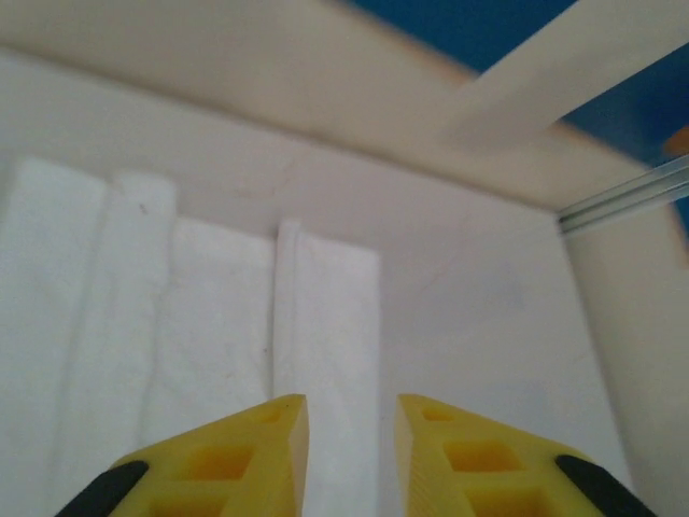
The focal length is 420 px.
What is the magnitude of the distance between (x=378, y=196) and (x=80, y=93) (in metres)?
0.25

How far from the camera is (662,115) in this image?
43.0 cm

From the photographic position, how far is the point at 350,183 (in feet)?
1.29

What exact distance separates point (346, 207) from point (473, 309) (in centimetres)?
17.6

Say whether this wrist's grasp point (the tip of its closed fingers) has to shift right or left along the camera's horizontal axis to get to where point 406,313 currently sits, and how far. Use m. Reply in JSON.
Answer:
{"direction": "right", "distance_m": 0.054}

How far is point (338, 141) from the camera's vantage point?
40.0 centimetres

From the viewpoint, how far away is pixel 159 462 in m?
0.06

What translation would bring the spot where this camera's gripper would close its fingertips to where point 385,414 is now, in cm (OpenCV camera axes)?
(3.1, 8.9, 24.1)

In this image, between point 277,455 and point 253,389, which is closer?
point 277,455

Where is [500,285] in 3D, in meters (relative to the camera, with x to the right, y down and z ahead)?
(0.177, 0.032, 0.484)

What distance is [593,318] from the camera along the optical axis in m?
0.63

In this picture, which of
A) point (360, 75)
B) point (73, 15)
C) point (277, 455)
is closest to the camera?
point (277, 455)

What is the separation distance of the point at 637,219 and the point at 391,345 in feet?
1.52

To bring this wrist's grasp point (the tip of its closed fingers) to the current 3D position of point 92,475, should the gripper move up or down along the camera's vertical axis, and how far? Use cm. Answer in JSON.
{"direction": "down", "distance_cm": 7.7}

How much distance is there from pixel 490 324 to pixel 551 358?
0.376ft

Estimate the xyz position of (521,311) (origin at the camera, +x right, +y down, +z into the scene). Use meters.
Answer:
(0.207, 0.063, 0.494)

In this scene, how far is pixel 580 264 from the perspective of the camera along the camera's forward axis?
651mm

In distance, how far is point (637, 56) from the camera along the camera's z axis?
1.113 ft

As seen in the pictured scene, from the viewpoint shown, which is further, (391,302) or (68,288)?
(391,302)

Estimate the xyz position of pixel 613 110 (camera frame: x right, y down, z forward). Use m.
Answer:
(0.262, -0.144, 0.410)

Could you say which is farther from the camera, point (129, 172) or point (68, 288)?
point (129, 172)

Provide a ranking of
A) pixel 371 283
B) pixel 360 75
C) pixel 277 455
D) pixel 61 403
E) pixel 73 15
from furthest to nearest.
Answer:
pixel 371 283, pixel 360 75, pixel 73 15, pixel 61 403, pixel 277 455

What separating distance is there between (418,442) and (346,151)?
0.36 meters

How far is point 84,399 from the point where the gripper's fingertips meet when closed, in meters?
0.20

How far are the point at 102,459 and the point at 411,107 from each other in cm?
33.3

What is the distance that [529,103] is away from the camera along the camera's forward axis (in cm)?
38.2

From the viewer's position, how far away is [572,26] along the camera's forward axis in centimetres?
29.9
